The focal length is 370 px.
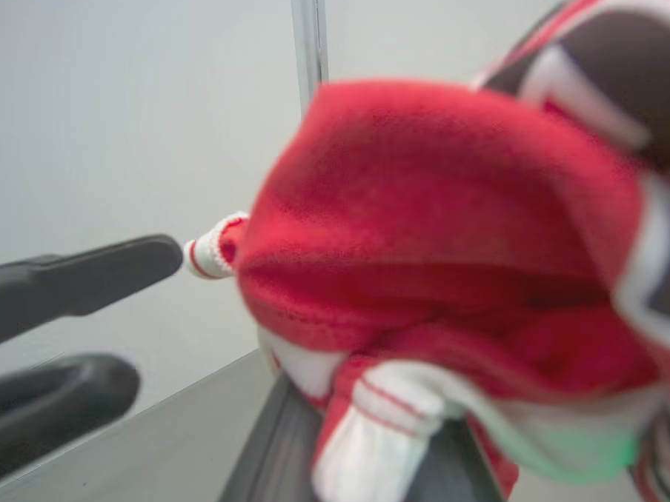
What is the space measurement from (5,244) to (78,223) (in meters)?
0.112

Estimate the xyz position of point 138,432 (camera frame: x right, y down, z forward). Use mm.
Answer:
(-366, 336, 647)

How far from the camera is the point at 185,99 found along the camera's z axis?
0.692 metres

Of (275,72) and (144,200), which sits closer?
(144,200)

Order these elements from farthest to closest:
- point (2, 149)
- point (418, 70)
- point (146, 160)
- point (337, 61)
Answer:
point (337, 61)
point (418, 70)
point (146, 160)
point (2, 149)

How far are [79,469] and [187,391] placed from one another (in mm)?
270

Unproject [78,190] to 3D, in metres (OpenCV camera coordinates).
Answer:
(-0.404, -0.095, 0.584)

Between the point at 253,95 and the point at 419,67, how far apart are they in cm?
35.2

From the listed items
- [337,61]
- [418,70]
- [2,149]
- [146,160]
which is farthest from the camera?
[337,61]

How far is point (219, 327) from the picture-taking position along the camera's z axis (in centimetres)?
82.4

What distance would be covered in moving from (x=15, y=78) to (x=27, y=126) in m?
0.059

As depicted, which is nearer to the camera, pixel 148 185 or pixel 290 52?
pixel 148 185

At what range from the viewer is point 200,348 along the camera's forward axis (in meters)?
0.801

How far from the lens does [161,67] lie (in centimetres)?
65.5

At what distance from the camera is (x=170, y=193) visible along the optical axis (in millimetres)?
706

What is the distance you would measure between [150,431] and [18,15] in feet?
2.138

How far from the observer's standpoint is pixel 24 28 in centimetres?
46.2

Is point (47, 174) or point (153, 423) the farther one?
point (153, 423)

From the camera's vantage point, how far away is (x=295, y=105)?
0.860 m

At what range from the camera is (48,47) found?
1.615 feet

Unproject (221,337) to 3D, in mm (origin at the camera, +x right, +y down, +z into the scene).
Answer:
(-263, 201, 831)

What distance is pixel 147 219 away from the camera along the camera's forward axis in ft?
2.244

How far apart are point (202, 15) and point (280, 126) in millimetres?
248
